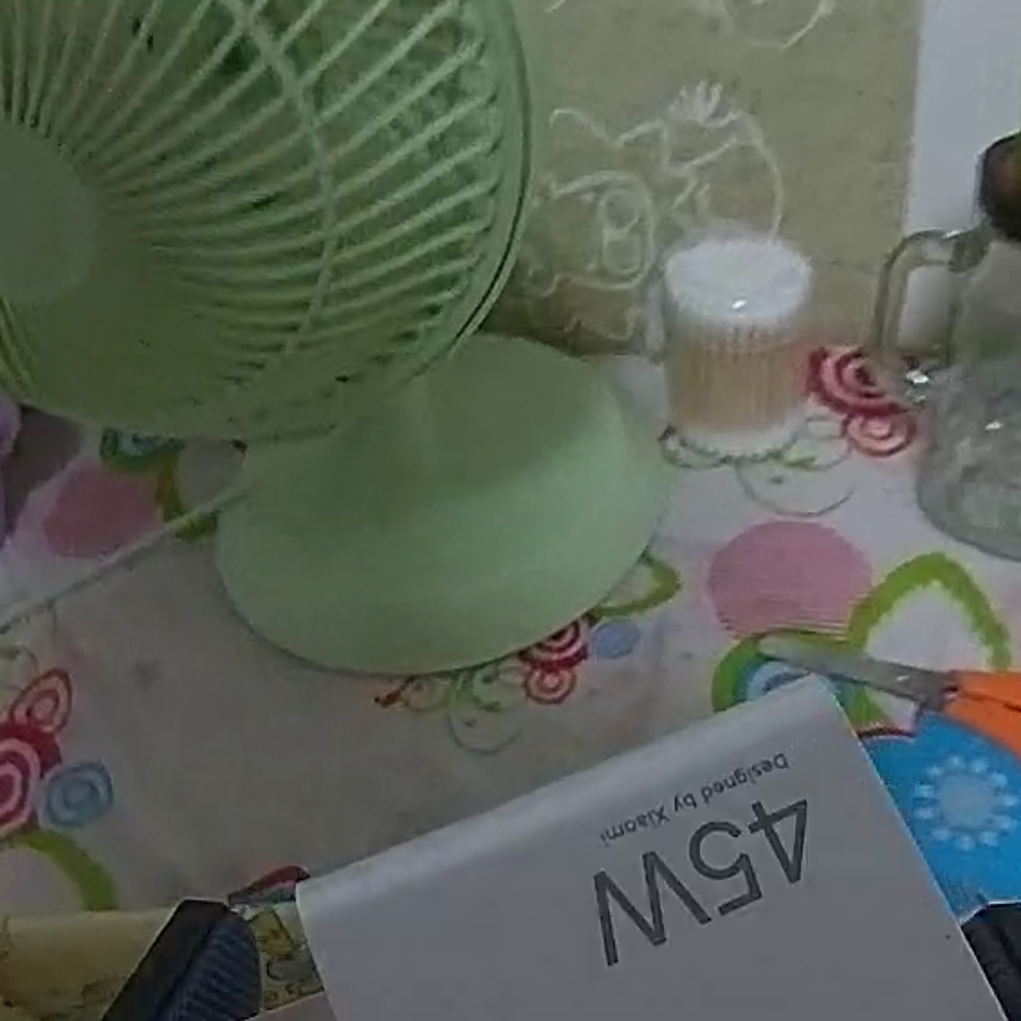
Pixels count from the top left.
Question: Hooking the cotton-swab jar and towing it leftward across the picture would take it which way, toward the centre or away from the centre?
Answer: toward the centre

Question: Relative to the cotton-swab jar, is the camera's pointing error a rightward one?
Answer: no

